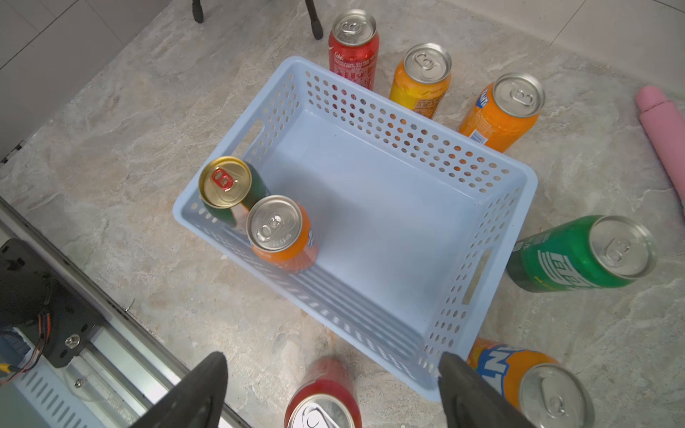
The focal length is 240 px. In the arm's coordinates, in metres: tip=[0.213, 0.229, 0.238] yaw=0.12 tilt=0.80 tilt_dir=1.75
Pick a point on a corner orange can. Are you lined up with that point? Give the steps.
Corner orange can: at (533, 385)
Going straight down, the gripper lands at: (342, 336)
Error right in the image ≈ 0.153 m
Error up in the image ≈ -0.029 m
Image right, in the arm's axes = (cos(yaw), sin(yaw)) = (cos(0.12), sin(0.12)) = (0.993, 0.120)
Image up, in the arm's axes = (-sin(yaw), cos(yaw)) = (-0.120, 0.993)
Move = error right × image right + error up × image up = 0.153 × (0.993, 0.120) + (-0.029) × (-0.120, 0.993) = (0.155, -0.010) m
New position = tip + move = (0.213, 0.229) + (0.155, -0.010) = (0.368, 0.219) m
Length of the move = √(0.155² + (-0.010)²) = 0.155 m
Lined up (within 0.02 m)? 0.155 ≥ 0.02, so no
